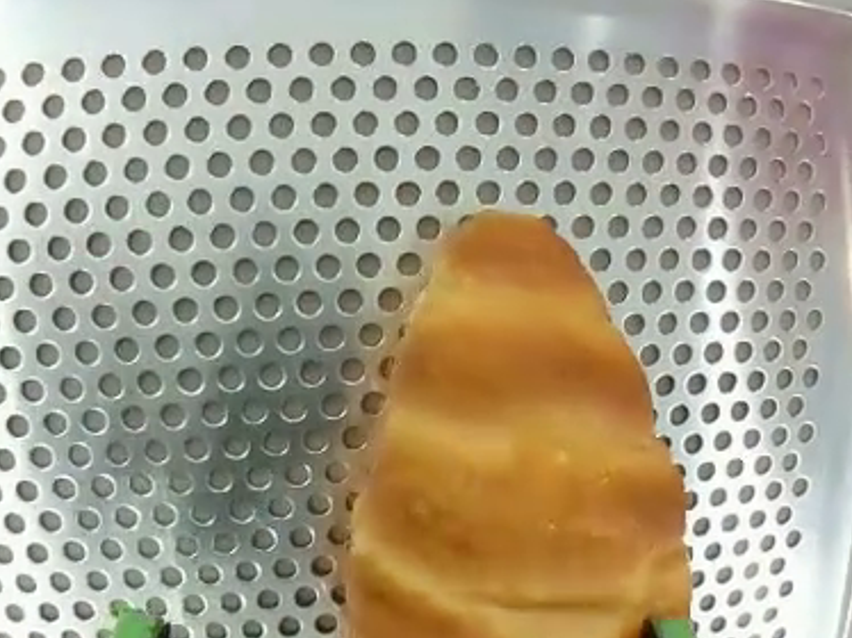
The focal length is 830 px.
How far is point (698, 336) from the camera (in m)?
0.173
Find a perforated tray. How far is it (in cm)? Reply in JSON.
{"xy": [60, 224], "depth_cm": 14.8}
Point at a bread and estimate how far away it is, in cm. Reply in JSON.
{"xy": [520, 506], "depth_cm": 13.2}
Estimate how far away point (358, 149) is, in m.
0.154
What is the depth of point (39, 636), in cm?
16.5
